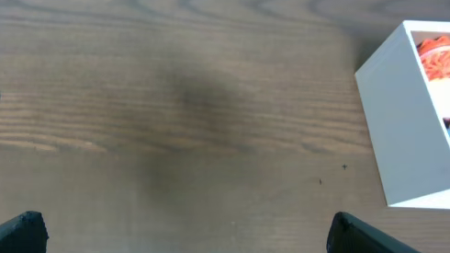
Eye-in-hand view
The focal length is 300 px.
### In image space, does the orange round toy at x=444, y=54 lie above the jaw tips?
yes

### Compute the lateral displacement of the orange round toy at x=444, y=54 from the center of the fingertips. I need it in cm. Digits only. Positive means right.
29.9

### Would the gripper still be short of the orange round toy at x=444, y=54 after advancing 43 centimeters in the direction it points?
no

